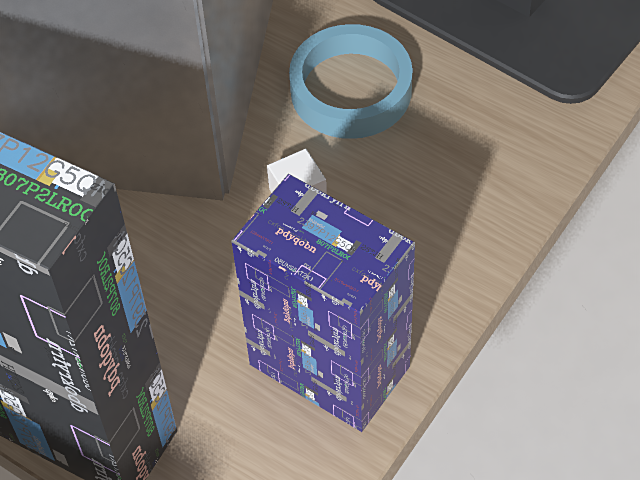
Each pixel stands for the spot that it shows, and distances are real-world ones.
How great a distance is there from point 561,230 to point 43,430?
16.46 inches

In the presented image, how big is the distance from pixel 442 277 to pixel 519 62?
0.673 feet

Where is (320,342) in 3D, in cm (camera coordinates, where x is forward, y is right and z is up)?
(93.8, 0.0, -6.5)

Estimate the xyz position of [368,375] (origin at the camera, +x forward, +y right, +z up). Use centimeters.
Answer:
(95.3, 3.1, -8.7)

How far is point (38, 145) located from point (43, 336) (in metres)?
0.307

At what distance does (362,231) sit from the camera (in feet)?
2.967

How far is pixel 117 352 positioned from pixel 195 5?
233mm

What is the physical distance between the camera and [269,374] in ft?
3.377

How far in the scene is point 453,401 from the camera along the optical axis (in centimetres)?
188.8

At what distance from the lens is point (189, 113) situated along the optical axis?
103.2 cm

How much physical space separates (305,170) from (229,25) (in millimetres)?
122

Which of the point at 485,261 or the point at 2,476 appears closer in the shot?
the point at 485,261

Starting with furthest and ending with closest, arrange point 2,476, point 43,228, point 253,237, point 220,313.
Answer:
point 2,476
point 220,313
point 253,237
point 43,228

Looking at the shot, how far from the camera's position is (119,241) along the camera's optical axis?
801 millimetres

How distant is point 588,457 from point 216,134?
37.28 inches

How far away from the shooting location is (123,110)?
104.1cm

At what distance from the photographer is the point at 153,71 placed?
0.998 m

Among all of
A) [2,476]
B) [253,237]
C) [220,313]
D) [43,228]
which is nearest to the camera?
[43,228]

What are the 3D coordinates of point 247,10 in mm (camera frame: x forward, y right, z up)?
(1111, -55, 173)

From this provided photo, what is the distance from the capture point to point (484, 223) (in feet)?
3.603

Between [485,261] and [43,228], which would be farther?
[485,261]

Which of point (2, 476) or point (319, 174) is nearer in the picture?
point (319, 174)

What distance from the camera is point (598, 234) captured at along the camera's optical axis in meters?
2.021
